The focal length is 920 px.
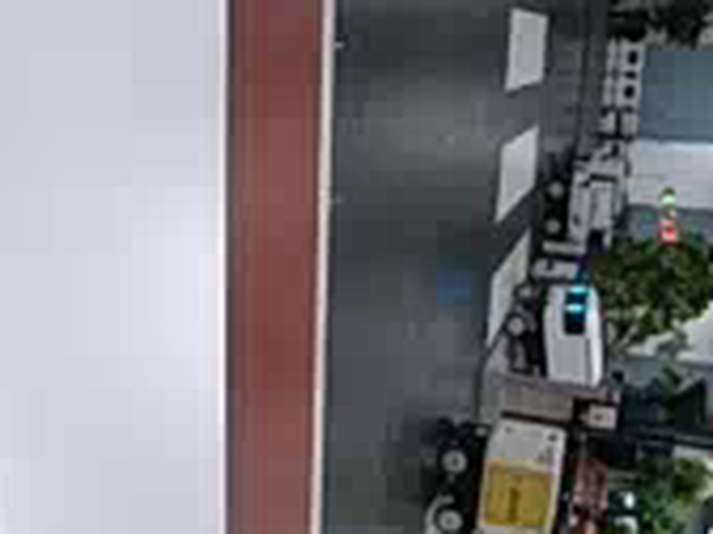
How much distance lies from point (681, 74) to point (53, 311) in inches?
629.28

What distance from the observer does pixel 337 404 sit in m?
3.57

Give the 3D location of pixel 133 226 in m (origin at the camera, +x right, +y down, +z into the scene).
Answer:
(-0.089, -0.016, 0.362)

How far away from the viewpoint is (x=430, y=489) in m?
5.47

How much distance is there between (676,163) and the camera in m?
15.34

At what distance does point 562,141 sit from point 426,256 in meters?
5.84

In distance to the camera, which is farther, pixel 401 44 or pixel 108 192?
pixel 401 44

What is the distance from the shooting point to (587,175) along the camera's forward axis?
951.7 cm

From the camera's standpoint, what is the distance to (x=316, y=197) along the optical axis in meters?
3.07

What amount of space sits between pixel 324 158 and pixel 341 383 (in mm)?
942

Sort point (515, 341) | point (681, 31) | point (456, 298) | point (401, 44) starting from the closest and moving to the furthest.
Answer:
point (401, 44)
point (456, 298)
point (515, 341)
point (681, 31)

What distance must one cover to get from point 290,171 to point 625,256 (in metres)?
7.11

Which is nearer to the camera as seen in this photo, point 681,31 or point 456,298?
point 456,298

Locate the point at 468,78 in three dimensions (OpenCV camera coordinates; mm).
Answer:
(618, -1056, 5225)

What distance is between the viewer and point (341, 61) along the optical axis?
3.17 meters

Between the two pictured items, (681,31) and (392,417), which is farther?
(681,31)

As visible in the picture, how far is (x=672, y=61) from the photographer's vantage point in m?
15.08

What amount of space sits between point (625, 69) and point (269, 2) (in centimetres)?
1337.9

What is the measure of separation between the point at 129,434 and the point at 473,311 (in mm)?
5929

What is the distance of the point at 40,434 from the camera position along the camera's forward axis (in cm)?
31.6

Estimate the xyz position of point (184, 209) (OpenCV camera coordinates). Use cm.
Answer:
(-7.6, -2.5, 40.1)

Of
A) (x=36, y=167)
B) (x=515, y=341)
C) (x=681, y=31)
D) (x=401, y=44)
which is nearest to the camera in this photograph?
(x=36, y=167)

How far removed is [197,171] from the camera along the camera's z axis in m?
0.41
